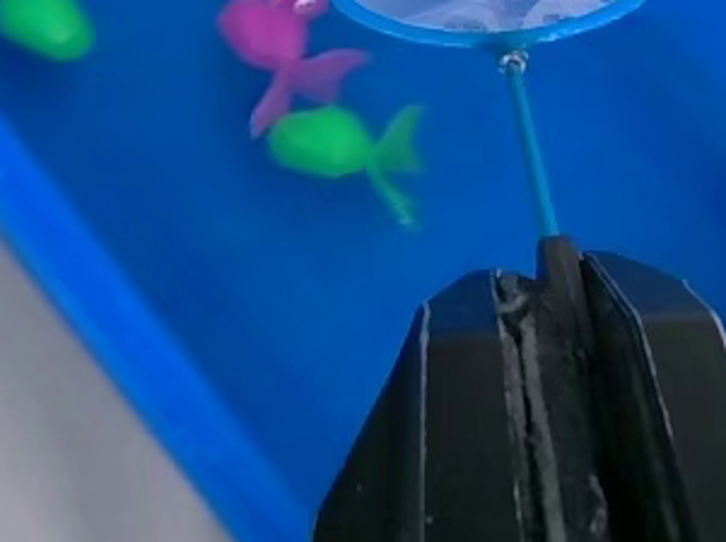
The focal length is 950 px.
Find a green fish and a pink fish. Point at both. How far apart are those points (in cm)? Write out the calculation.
Green fish: at (319, 143), depth ≈ 22.7 cm
Pink fish: at (266, 34), depth ≈ 23.9 cm
Offset across the image ≈ 3.3 cm
Depth offset = 23.9 - 22.7 = 1.2 cm
Total distance = √(offset across the image² + depth offset²) = √(3.3² + 1.2²) = 3.5 cm
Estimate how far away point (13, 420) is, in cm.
20.4
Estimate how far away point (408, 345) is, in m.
0.075
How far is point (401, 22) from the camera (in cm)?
18.1
